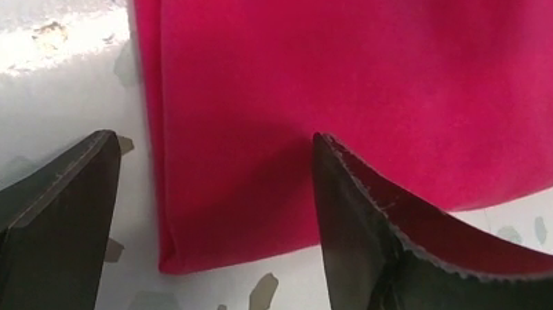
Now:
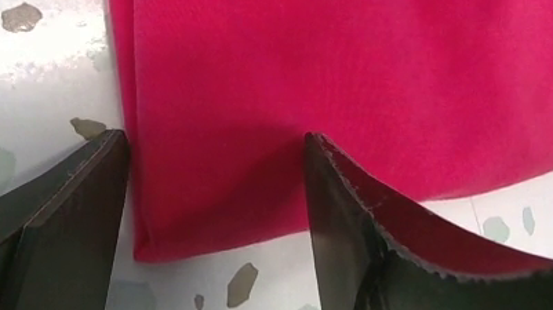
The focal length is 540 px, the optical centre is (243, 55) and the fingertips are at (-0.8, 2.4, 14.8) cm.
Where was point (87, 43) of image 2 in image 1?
[114, 59]
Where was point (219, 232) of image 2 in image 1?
[243, 244]
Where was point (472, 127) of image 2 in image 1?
[486, 141]
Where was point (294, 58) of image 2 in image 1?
[314, 74]
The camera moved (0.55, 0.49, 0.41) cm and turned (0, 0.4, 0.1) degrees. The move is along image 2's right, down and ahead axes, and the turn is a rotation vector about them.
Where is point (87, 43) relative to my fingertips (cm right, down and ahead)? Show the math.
Match in image 1: (114, 59)
Lens distortion: small
With the camera's turn undone = (114, 59) rotated by (0, -0.4, -0.1) degrees = (110, 59)
Parallax in x = 110 − 87 = 23 px
Pixels from centre = 110 − 243 = -133 px
Depth = (focal length × move right − pixels from centre × move ahead) / parallax = (540 × 0.55 − (-133) × 0.41) / 23 = (297 − (-54.53)) / 23 = 351.53 / 23 = 15.3 cm
Right of the camera = (x − centre x) × depth / focal length = (87 − 243) × 15.3 / 540 = -4.4 cm
Down from the camera = (y − centre y) × depth / focal length = (43 − 55) × 15.3 / 540 = -0.3 cm
From the fingertips = (right, down, depth) − fingertips = (-4.4, -0.3, 15.3) − (-0.8, 2.4, 14.8) = (-3.6, -2.7, 0.5) cm
Between the fingers? no
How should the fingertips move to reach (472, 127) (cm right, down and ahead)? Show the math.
Match in image 1: (486, 141)
Lens distortion: small
With the camera's turn undone = (486, 141) rotated by (0, -0.4, -0.1) degrees = (482, 140)
Parallax in y = 140 − 127 = 13 px
Pixels from centre = 140 − 55 = 85 px
Depth = (focal length × move down − pixels from centre × move ahead) / parallax = (540 × 0.49 − 85 × 0.41) / 13 = (264.6 − 34.85) / 13 = 229.75 / 13 = 17.7 cm
Right of the camera = (x − centre x) × depth / focal length = (472 − 243) × 17.7 / 540 = 7.5 cm
Down from the camera = (y − centre y) × depth / focal length = (127 − 55) × 17.7 / 540 = 2.4 cm
From the fingertips = (right, down, depth) − fingertips = (7.5, 2.4, 17.7) − (-0.8, 2.4, 14.8) = (8.3, 0.0, 2.9) cm
Between the fingers? no
